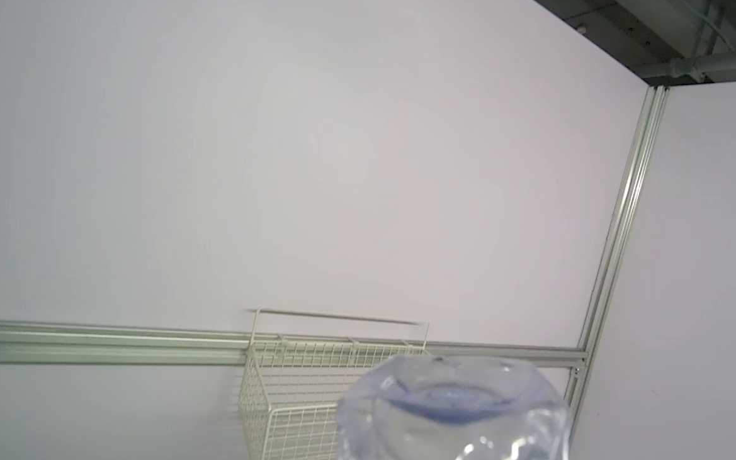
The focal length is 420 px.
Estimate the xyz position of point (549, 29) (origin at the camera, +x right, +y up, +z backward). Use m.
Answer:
(0.303, 0.310, -0.686)

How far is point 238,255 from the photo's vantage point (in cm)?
56.7

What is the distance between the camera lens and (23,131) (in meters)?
0.483

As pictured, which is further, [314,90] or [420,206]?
[420,206]

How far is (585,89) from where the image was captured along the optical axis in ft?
2.420

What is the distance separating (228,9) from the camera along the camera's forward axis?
525 millimetres

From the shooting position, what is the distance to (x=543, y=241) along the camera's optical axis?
760 mm

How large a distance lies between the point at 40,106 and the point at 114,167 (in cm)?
7.3

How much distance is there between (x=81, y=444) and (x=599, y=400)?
0.874 meters

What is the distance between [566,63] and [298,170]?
1.616ft

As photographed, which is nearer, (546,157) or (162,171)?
(162,171)

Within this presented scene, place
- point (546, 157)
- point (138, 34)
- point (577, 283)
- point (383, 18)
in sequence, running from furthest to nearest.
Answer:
point (577, 283) > point (546, 157) > point (383, 18) > point (138, 34)

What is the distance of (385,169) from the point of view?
61.8 centimetres

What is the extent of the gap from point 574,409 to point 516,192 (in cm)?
50.4

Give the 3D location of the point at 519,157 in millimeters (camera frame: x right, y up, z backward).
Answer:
(261, 116, -704)

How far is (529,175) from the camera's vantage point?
2.362 ft

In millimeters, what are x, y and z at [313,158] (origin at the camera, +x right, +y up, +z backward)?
(-63, 84, -580)

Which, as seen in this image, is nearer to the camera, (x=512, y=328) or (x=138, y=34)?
(x=138, y=34)

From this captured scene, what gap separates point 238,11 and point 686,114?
31.10 inches

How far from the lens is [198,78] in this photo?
1.722ft

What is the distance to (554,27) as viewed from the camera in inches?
27.16

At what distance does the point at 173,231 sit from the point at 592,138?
70.2 centimetres

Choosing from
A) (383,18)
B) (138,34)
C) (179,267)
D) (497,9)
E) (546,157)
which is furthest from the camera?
(546,157)
